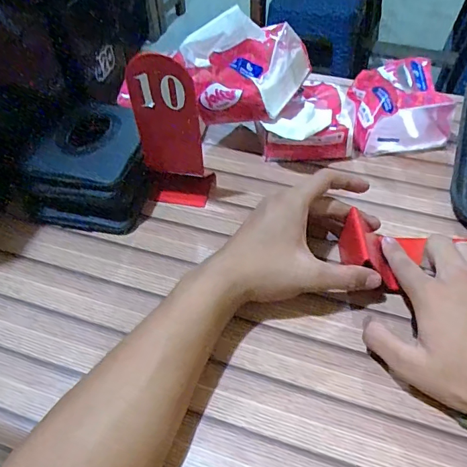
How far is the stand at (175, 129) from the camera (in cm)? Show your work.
Opposite edges: (152, 53), (189, 206)
Real size ~ 14.9 cm
Size in the image = sqrt((189 - 152)**2 + (206 - 53)**2) = 157 px
Focal length ~ 450 px
Depth = focal length * real size / size in the image = 450 * 14.9 / 157 = 42.7 cm
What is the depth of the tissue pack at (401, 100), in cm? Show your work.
Opposite edges: (351, 100), (454, 100)
Real size ~ 11.8 cm
Size in the image = 454 - 351 = 103 px
Depth = focal length * real size / size in the image = 450 * 11.8 / 103 = 51.6 cm
